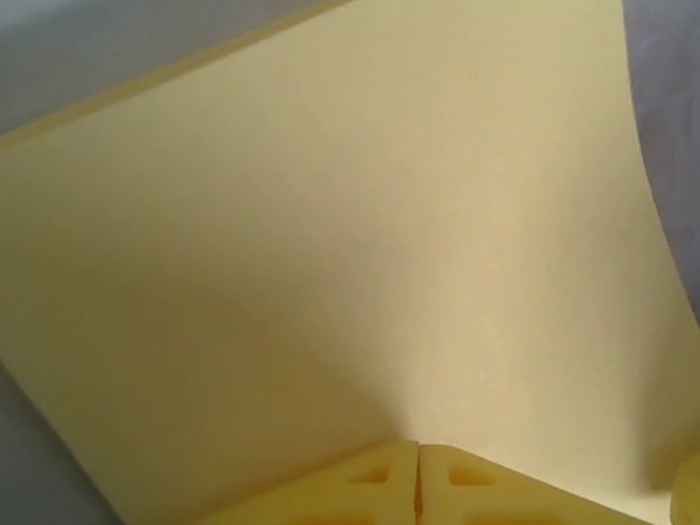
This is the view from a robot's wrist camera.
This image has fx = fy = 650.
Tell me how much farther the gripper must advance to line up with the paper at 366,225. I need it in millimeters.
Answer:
7
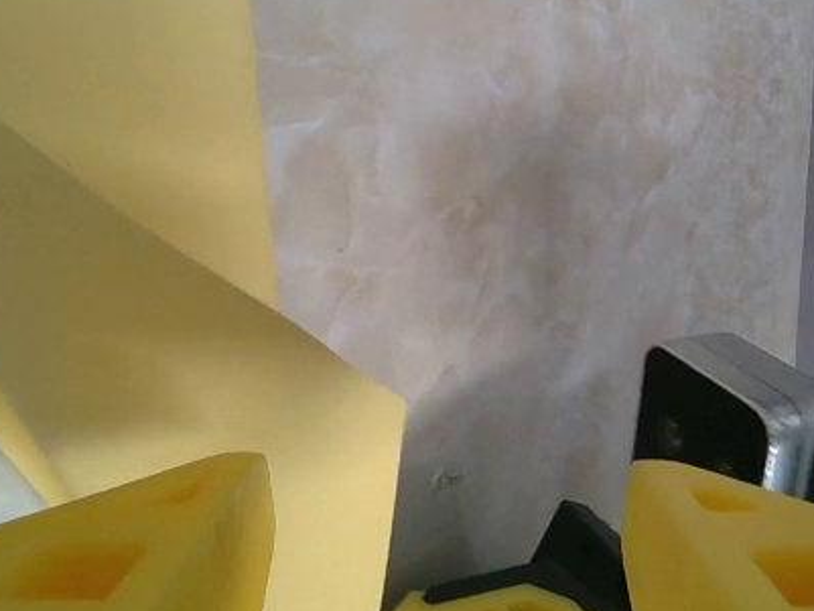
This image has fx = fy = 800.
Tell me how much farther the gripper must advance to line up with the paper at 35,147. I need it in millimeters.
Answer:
24
